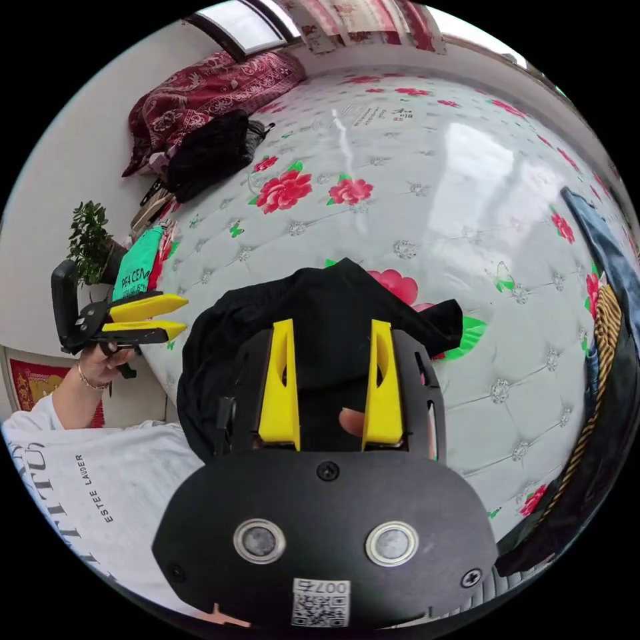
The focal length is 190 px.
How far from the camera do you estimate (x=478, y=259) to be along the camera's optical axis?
0.264 m

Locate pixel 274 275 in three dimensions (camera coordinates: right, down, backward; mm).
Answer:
(-104, -112, -393)

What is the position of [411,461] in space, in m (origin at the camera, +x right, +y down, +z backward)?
(0.027, 0.041, -0.045)

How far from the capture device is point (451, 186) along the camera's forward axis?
0.297 m

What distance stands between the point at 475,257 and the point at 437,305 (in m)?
0.145

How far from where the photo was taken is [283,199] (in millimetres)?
432

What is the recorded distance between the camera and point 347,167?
0.390 m

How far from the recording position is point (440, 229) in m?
0.296

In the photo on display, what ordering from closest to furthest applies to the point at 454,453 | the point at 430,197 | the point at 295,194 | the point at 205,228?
the point at 454,453
the point at 430,197
the point at 295,194
the point at 205,228

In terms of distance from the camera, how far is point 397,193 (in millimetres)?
336

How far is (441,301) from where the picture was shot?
0.278 meters

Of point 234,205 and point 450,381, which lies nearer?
point 450,381

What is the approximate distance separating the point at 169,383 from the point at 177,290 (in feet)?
1.014

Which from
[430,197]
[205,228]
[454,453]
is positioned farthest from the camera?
[205,228]

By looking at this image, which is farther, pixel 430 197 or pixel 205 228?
pixel 205 228

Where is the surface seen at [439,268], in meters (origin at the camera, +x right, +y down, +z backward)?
(0.209, -0.103, -0.287)

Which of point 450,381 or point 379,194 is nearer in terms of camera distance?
point 450,381

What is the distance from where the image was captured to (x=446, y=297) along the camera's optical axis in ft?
0.905

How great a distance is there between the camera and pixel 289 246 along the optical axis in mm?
394

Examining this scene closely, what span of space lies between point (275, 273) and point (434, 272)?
0.319 meters

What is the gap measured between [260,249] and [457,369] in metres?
0.479

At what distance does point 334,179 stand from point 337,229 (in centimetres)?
17.6

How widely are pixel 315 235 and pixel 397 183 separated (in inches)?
9.14
